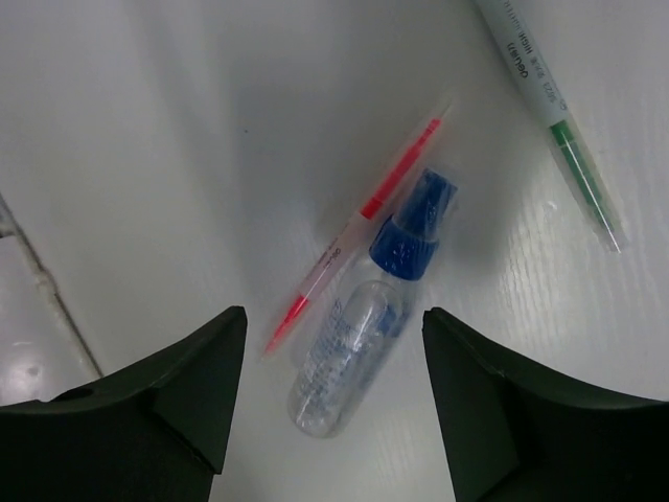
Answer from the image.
> Which way should I jog the tool to line it up with the green marker, left or right? Tell me briefly.
To grasp the green marker, the jaws have to slide right.
> What advance is still needed to bring the fingertips level with the green marker? No need to be exact. Tell me briefly.
The axial distance from the jaws to the green marker is 6 centimeters.
